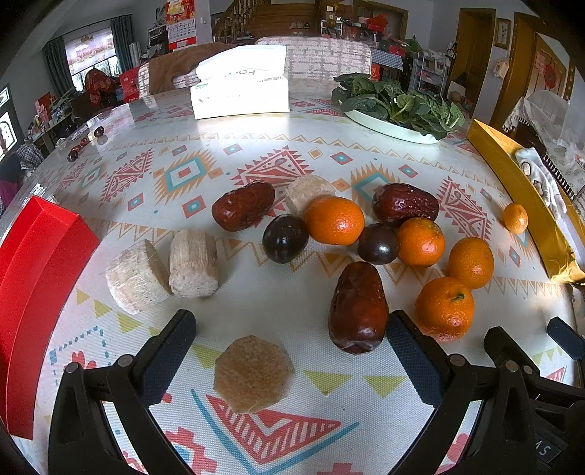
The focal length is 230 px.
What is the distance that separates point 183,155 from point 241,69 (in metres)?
0.16

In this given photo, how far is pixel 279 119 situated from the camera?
0.26m

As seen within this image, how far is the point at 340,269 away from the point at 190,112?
0.36 metres

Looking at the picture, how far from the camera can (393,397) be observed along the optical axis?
0.09 metres

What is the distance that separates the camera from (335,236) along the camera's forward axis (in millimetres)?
120

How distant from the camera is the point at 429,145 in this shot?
9.45 inches

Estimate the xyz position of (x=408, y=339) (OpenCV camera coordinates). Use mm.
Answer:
(50, 40, 80)

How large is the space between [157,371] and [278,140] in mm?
230

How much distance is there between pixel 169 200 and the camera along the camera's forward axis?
170 millimetres

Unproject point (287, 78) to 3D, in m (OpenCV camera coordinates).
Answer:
(-0.006, -0.226, 0.240)

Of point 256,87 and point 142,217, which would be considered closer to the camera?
point 142,217

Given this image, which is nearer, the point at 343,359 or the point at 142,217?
the point at 343,359

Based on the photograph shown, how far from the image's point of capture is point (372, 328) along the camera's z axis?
84mm

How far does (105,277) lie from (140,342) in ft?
0.22

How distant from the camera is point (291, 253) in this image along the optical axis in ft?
0.40

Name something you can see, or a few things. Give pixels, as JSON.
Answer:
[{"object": "red box", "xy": [33, 288]}]

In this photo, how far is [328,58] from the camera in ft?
1.81
